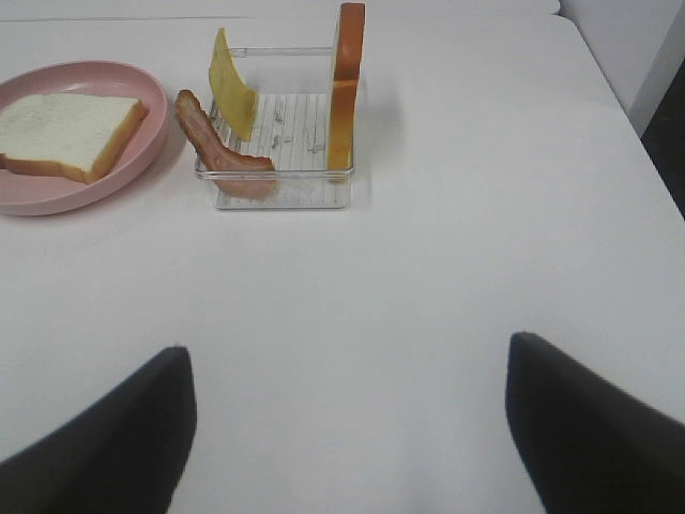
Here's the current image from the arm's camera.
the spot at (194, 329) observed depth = 397 mm
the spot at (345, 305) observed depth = 407 mm
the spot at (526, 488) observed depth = 322 mm
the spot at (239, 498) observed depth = 322 mm
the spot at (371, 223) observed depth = 462 mm
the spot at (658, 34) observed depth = 505 mm
